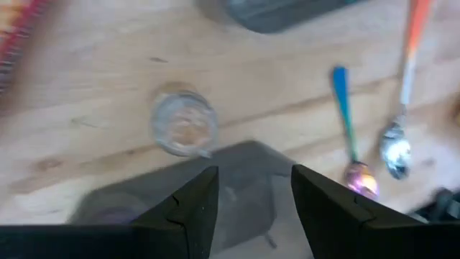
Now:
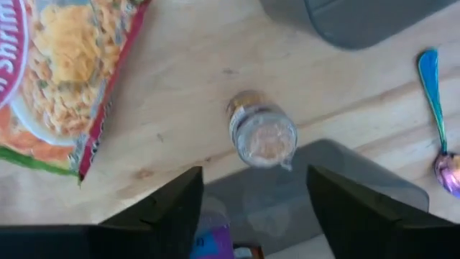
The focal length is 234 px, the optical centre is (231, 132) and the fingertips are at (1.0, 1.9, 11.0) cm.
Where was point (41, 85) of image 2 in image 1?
out of view
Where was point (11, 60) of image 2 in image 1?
out of view
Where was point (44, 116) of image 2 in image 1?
out of view
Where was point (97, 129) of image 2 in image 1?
out of view
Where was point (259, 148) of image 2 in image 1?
[178, 133]
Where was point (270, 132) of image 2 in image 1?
[188, 116]
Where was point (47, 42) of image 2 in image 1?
out of view
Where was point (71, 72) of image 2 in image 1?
out of view
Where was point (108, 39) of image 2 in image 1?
out of view
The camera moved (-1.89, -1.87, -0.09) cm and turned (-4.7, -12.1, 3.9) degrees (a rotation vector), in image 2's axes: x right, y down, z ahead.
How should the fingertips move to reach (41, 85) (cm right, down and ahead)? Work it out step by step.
In image 1: out of view, so can't triangulate
Estimated depth ≈ 11.7 cm
Right of the camera ≈ -9.7 cm
Down from the camera ≈ -2.3 cm
Offset = (right, down, depth) - fingertips = (-9.7, -2.3, 11.7) - (1.0, 1.9, 11.0) = (-10.7, -4.2, 0.7) cm
If I closed now, would that point be between the fingertips? no
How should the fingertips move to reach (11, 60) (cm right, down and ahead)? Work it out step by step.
In image 1: out of view, so can't triangulate
Estimated depth ≈ 11.0 cm
Right of the camera ≈ -10.5 cm
Down from the camera ≈ -3.4 cm
Offset = (right, down, depth) - fingertips = (-10.5, -3.4, 11.0) - (1.0, 1.9, 11.0) = (-11.5, -5.3, 0.0) cm
If I closed now, would that point be between the fingertips? no
